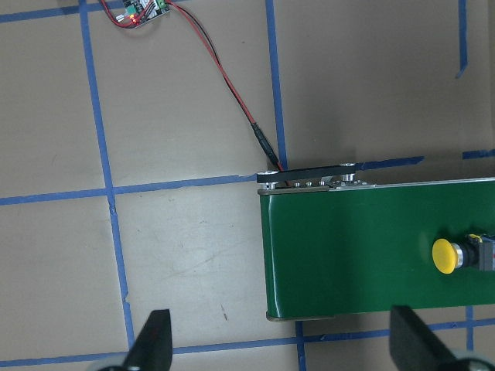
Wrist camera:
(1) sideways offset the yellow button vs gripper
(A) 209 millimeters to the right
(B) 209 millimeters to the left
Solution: A
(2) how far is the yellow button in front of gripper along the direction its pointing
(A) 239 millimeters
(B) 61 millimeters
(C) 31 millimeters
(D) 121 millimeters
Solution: A
